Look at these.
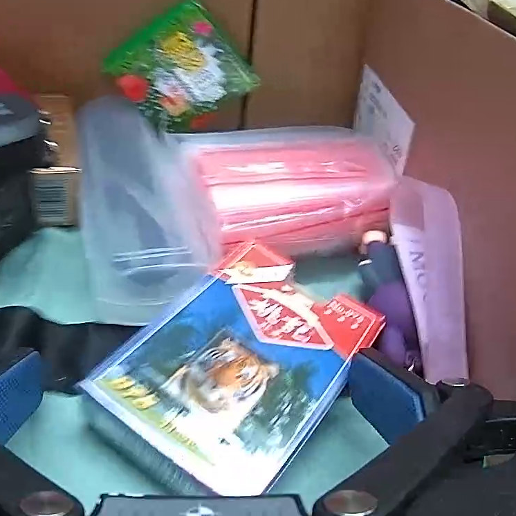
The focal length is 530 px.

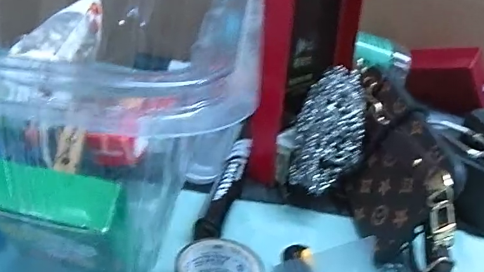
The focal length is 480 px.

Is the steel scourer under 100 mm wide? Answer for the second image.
Yes.

